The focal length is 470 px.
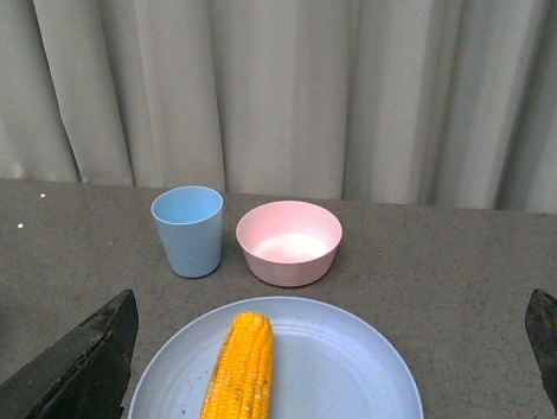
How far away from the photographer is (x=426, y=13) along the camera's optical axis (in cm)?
53.2

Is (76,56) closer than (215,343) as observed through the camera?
No

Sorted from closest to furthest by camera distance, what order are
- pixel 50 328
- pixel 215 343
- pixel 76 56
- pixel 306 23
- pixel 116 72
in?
pixel 215 343
pixel 50 328
pixel 306 23
pixel 76 56
pixel 116 72

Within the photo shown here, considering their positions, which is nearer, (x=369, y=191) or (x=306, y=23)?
(x=306, y=23)

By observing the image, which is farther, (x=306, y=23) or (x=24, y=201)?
(x=24, y=201)

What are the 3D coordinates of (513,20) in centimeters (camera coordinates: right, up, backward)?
(27.1, 21.7, -53.0)

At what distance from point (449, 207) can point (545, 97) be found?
0.186m

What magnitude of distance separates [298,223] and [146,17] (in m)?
0.310

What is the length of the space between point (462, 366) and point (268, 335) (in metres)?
0.180

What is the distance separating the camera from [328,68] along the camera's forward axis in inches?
23.00

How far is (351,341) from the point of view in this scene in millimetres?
433

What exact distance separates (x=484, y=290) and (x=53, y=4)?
597 millimetres

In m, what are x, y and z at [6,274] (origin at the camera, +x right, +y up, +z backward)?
(-0.316, -0.076, -0.550)

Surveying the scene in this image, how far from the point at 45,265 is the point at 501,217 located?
1.923 feet

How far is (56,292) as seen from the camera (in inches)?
20.62

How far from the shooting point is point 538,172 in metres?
0.641

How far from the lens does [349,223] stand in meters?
0.627

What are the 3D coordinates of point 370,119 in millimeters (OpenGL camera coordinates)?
(124, 122, -634)

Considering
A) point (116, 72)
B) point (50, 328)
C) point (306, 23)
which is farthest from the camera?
point (116, 72)

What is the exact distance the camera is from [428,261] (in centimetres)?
55.7

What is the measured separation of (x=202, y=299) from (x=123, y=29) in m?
0.360

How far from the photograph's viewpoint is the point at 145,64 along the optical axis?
59.5 centimetres

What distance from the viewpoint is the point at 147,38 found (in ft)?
1.886
